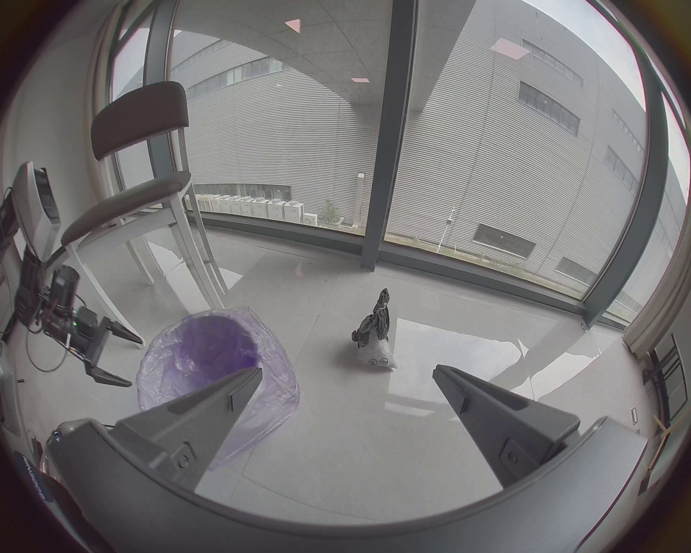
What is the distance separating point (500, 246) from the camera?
682 mm

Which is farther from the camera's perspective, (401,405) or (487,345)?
(487,345)

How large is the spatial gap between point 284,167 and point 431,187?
666mm

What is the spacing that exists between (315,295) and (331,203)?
1.470 ft

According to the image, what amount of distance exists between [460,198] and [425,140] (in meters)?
0.266

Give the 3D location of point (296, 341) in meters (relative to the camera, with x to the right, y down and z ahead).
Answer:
(-0.140, 0.192, 0.540)

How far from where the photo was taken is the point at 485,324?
59.5 cm

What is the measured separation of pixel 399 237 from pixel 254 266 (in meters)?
0.669

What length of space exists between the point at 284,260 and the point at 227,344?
22.20 inches

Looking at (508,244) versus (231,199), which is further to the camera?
(231,199)

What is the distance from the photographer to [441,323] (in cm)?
60.4

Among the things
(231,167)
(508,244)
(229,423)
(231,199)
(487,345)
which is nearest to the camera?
(229,423)

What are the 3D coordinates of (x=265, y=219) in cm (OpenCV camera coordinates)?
(-45.0, -33.0, 100.5)

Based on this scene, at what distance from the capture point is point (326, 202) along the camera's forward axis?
845 mm

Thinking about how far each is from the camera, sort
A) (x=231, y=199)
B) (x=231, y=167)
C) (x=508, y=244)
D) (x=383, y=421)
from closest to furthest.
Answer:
(x=383, y=421) < (x=508, y=244) < (x=231, y=167) < (x=231, y=199)

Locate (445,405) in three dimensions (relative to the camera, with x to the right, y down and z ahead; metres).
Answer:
(0.275, 0.345, 0.406)

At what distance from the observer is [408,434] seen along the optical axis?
359 millimetres

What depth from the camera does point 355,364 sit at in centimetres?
49.6

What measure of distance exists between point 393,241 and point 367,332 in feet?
1.731

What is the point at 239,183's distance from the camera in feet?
2.964

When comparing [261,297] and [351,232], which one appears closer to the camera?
[261,297]

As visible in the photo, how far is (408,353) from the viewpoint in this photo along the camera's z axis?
0.524m

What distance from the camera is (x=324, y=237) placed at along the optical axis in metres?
0.883
